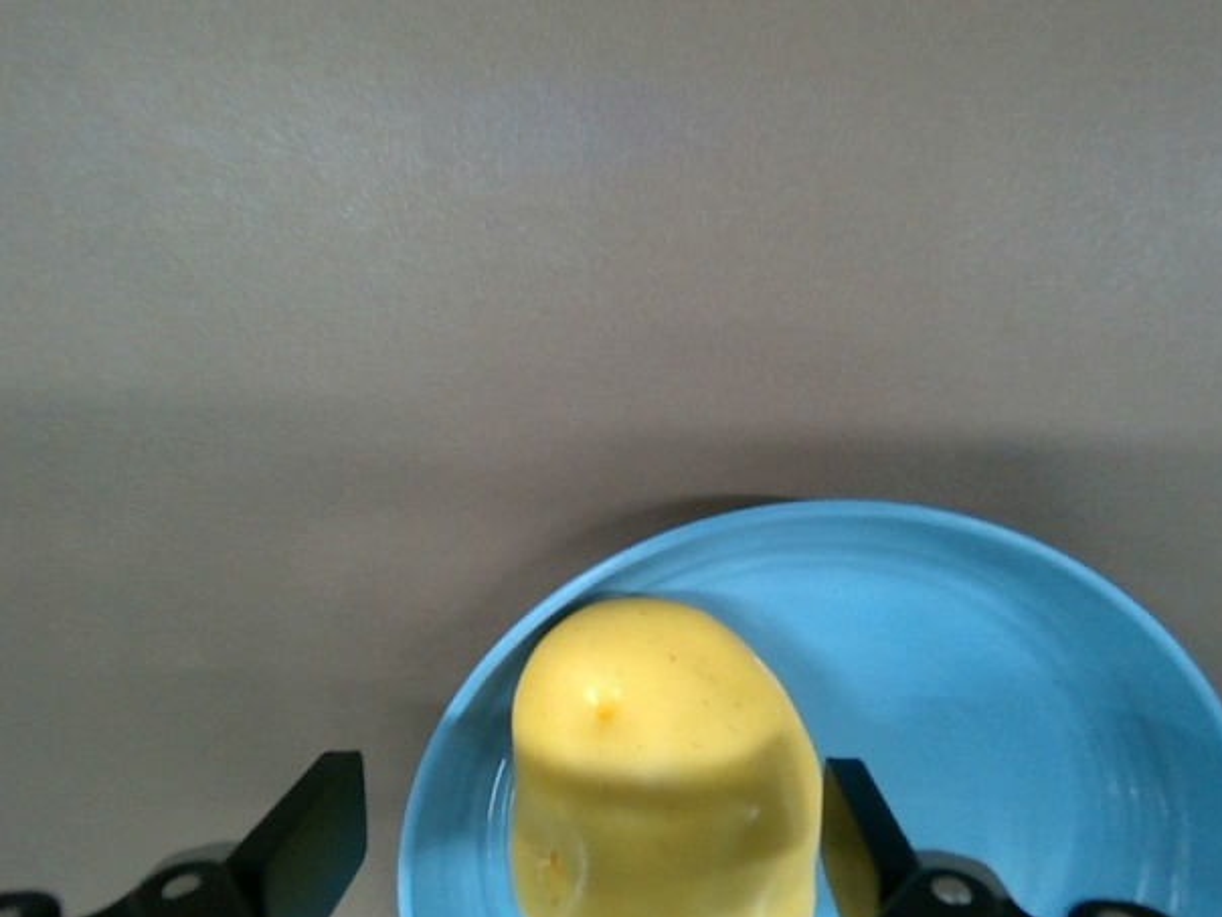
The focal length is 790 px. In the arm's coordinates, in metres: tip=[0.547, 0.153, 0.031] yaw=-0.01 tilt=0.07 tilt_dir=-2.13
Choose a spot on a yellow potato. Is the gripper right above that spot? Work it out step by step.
Yellow potato: at (660, 792)
Going straight down, the gripper lands at: (600, 774)
Gap right in the image ≈ 0.013 m
Gap up in the image ≈ 0.004 m
Image right, in the arm's axes = (cos(yaw), sin(yaw)) = (cos(-0.01), sin(-0.01)) = (1.000, -0.010)
Image up, in the arm's axes = (-sin(yaw), cos(yaw)) = (0.010, 1.000)
Move = gap right × image right + gap up × image up = 0.013 × (1.000, -0.010) + 0.004 × (0.010, 1.000) = (0.013, 0.004) m
New position = tip + move = (0.547, 0.153) + (0.013, 0.004) = (0.560, 0.157) m
Length of the move = √(0.013² + 0.004²) = 0.014 m
Lined up (within 0.02 m)? 0.014 < 0.02, so yes
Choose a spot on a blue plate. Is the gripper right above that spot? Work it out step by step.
Blue plate: at (1014, 691)
Going straight down, the gripper lands at: (600, 774)
Gap right in the image ≈ 0.099 m
Gap up in the image ≈ 0.005 m
Image right, in the arm's axes = (cos(yaw), sin(yaw)) = (cos(-0.01), sin(-0.01)) = (1.000, -0.010)
Image up, in the arm's axes = (-sin(yaw), cos(yaw)) = (0.010, 1.000)
Move = gap right × image right + gap up × image up = 0.099 × (1.000, -0.010) + 0.005 × (0.010, 1.000) = (0.099, 0.004) m
New position = tip + move = (0.547, 0.153) + (0.099, 0.004) = (0.646, 0.157) m
Length of the move = √(0.099² + 0.004²) = 0.099 m
Lined up (within 0.02 m)? 0.099 ≥ 0.02, so no
